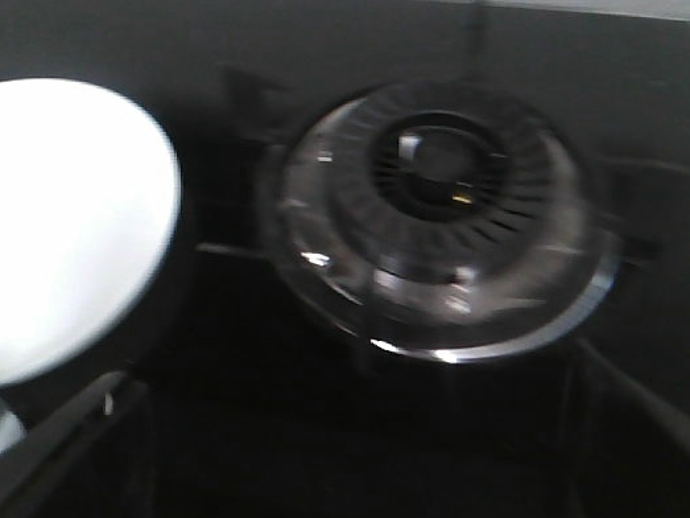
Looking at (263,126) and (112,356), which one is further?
(263,126)

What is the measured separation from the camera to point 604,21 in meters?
0.421

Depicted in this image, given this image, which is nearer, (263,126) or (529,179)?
(529,179)

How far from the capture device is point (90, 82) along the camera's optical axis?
0.412m

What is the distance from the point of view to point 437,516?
0.258 m

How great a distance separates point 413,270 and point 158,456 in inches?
5.30

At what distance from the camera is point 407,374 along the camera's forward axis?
29.0cm

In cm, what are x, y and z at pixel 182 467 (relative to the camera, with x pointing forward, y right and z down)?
(27.1, -6.7, 8.5)

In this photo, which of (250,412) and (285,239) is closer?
(250,412)

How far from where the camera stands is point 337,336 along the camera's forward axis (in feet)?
0.984

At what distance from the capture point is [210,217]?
0.341 meters

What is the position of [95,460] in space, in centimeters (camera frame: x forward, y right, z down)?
(9.6, -3.6, 2.9)

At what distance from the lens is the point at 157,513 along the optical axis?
26.2 cm

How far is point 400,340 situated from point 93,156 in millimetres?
198

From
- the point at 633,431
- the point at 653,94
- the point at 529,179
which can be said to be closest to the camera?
the point at 633,431

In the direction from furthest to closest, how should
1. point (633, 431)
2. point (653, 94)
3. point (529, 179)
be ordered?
point (653, 94)
point (529, 179)
point (633, 431)

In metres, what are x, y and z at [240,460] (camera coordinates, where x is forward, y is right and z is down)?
(0.272, -0.043, 0.083)

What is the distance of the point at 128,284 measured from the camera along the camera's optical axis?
0.976ft

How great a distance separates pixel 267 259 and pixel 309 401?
0.078 meters

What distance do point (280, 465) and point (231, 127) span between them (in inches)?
7.90

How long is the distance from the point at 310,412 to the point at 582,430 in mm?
184

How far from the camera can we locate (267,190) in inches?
13.26

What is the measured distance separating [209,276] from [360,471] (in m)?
0.119
